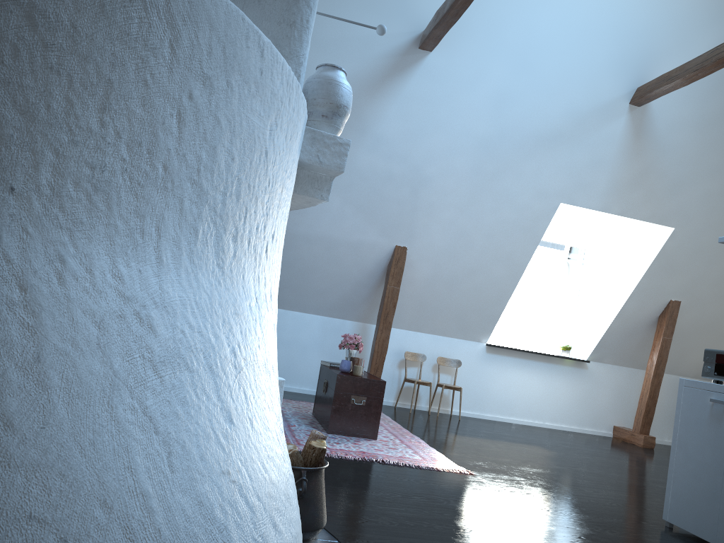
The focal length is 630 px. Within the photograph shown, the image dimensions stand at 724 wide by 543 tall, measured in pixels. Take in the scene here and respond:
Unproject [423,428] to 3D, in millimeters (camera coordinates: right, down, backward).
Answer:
(618, 1581, -6331)

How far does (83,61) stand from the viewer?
1119 millimetres

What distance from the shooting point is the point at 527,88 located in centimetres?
602

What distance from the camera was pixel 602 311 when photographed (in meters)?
8.18

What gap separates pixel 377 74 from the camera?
5.86 meters

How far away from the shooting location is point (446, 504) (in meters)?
3.55

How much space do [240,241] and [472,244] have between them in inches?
226

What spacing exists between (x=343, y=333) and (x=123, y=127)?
6.56 meters

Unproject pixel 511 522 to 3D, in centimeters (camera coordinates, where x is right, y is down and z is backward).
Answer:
(81, 136, -341)

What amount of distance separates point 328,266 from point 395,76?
2.31m

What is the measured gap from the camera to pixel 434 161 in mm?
6441

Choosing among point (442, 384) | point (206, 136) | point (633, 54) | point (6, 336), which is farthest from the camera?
point (442, 384)

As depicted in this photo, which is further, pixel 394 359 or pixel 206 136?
pixel 394 359

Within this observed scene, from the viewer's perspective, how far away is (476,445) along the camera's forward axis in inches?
228

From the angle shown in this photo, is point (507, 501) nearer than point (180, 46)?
No

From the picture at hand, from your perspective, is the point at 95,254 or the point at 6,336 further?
the point at 95,254

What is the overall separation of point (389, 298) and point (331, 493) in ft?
12.7

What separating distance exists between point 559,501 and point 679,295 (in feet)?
15.3

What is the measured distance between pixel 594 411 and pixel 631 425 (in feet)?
1.96

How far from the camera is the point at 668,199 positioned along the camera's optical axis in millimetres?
6873

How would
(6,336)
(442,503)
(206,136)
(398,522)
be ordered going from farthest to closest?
1. (442,503)
2. (398,522)
3. (206,136)
4. (6,336)

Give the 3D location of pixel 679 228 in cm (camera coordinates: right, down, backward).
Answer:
(360, -49, -712)

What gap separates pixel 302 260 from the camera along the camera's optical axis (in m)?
7.11
